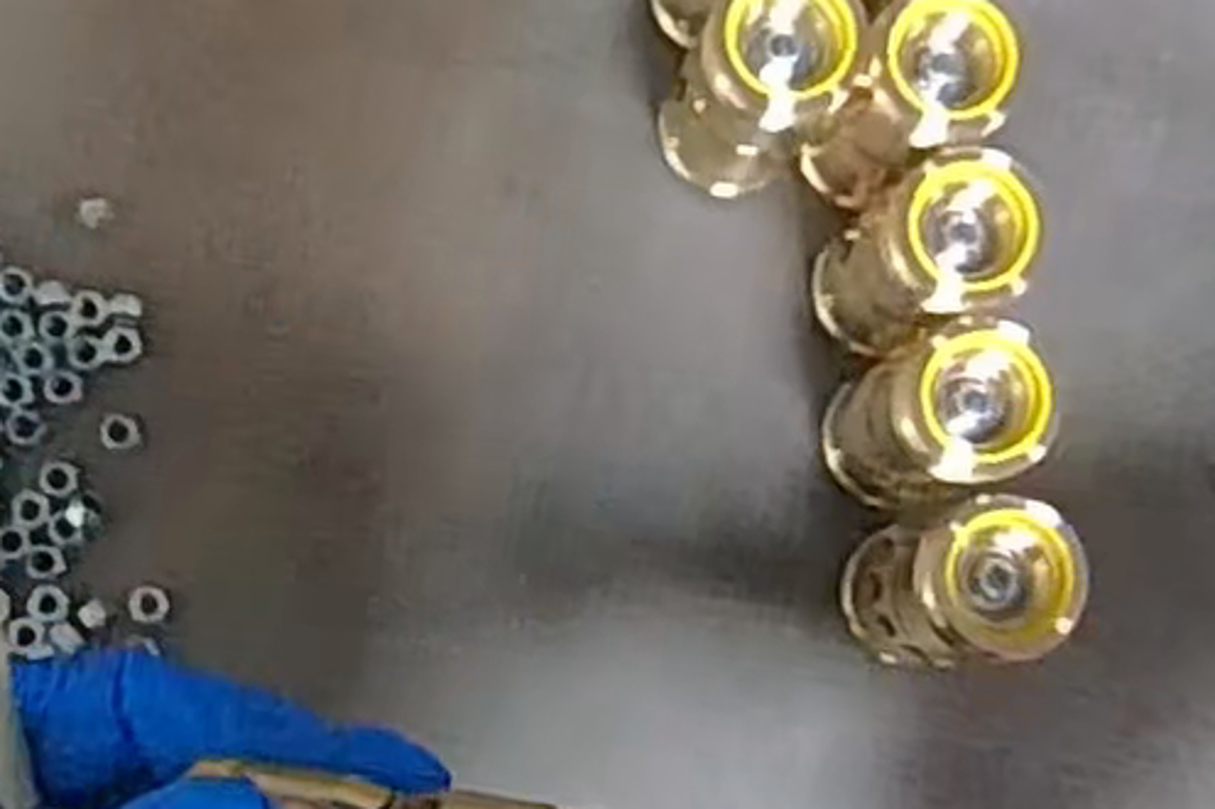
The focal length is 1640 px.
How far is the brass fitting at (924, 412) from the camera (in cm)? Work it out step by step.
Edges: (821, 420), (1056, 418)
True size ≈ 4.9 cm
Apparent size = √((1056 - 821)² + (420 - 418)²) = 235 px
Distance from the camera = focal length × true size / apparent size = 1640 × 4.9 / 235 = 34.2 cm
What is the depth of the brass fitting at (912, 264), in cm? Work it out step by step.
Edges: (810, 292), (1040, 209)
True size ≈ 5.1 cm
Apparent size = √((1040 - 810)² + (292 - 209)²) = 245 px
Distance from the camera = focal length × true size / apparent size = 1640 × 5.1 / 245 = 34.1 cm
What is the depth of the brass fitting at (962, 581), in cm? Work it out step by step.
Edges: (838, 581), (1090, 581)
True size ≈ 5.3 cm
Apparent size = 1090 - 838 = 252 px
Distance from the camera = focal length × true size / apparent size = 1640 × 5.3 / 252 = 34.5 cm
